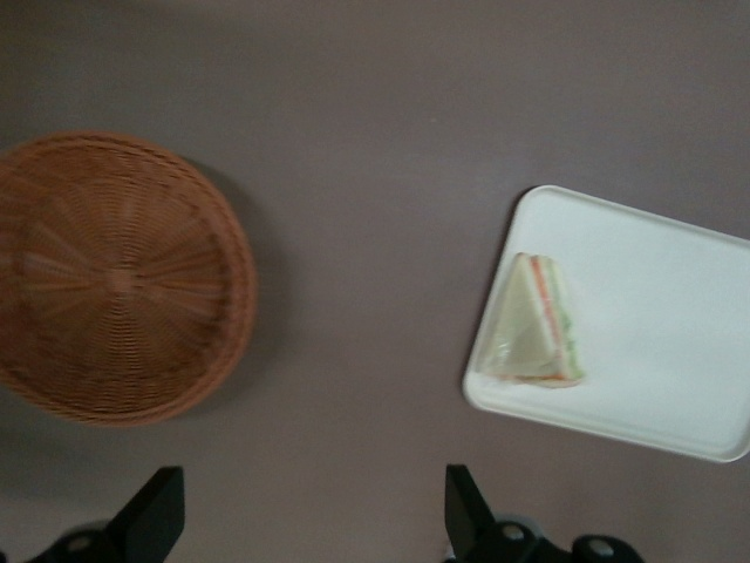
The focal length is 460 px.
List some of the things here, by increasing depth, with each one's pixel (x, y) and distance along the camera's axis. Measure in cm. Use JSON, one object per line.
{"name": "brown wicker basket", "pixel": [128, 282], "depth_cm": 48.2}
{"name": "wrapped sandwich", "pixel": [531, 339], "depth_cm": 52.7}
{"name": "white tray", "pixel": [662, 311], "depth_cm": 53.6}

